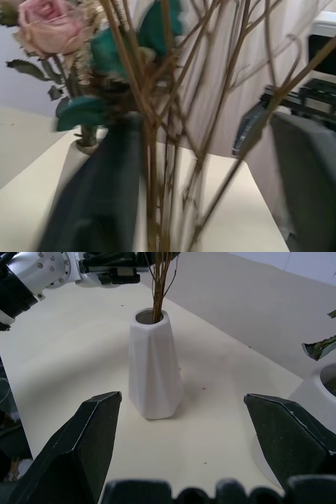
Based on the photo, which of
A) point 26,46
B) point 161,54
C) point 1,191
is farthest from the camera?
point 1,191

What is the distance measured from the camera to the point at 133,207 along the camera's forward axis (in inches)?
3.32

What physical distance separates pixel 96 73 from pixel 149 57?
21mm

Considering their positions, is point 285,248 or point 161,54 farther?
point 285,248

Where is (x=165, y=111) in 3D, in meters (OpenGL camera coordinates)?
(-0.001, 0.006, -0.130)

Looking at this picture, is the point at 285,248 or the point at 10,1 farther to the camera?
the point at 285,248

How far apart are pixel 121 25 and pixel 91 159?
5.7 cm

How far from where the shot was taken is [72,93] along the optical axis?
0.263 m

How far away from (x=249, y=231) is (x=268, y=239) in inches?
1.08

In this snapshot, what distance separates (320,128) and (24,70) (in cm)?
29.3

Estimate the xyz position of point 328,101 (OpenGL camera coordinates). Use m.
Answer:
(0.133, 0.020, -0.263)

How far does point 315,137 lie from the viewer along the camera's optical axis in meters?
0.080

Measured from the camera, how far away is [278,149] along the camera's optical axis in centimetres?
9.9

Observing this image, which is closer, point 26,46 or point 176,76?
point 176,76

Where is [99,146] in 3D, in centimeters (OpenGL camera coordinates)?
(-1.8, -0.5, -8.8)

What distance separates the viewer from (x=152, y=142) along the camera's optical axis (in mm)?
125

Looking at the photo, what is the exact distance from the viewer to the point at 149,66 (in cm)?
11.7

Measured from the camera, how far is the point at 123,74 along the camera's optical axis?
0.380ft

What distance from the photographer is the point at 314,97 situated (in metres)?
0.268

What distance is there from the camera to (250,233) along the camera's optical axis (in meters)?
0.468

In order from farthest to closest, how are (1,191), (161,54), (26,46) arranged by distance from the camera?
(1,191), (26,46), (161,54)

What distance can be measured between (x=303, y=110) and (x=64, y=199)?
242 millimetres

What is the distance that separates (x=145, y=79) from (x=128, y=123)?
0.025m
